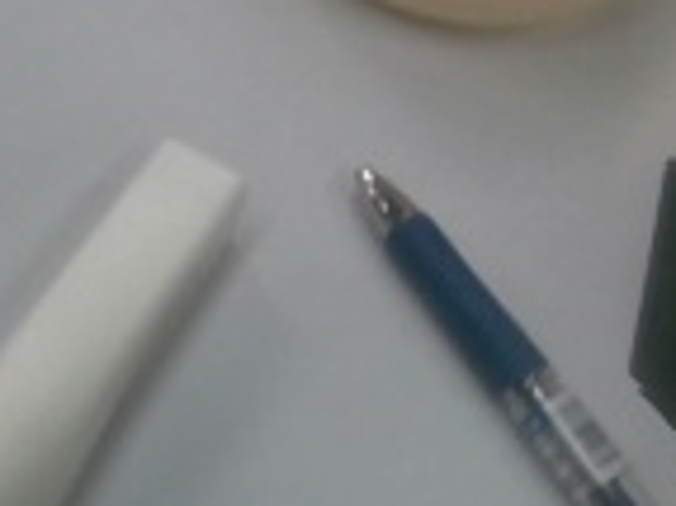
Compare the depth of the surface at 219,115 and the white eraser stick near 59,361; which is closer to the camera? the white eraser stick near 59,361
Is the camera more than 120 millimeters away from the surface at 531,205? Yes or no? yes
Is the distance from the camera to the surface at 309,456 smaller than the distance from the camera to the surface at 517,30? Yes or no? yes
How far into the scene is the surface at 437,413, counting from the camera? 207 millimeters
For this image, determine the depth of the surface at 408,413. 205 millimeters
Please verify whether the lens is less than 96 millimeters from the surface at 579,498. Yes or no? no
